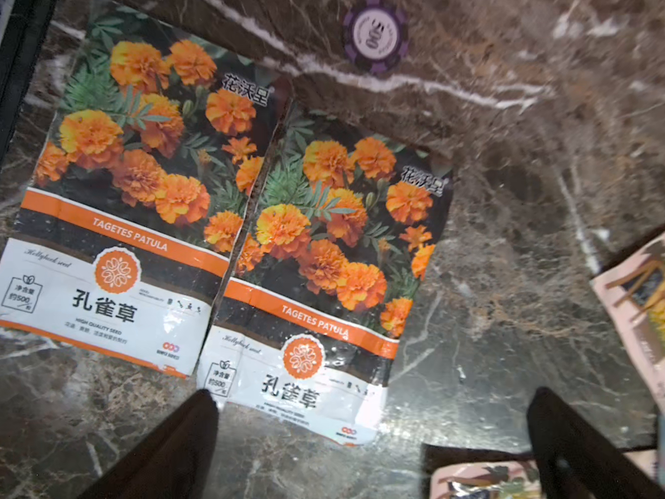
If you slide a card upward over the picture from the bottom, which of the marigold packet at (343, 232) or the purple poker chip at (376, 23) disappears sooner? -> the marigold packet
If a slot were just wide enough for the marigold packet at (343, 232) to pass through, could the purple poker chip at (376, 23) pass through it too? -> yes
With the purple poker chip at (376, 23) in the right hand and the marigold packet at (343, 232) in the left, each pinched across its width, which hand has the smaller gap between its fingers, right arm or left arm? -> right arm
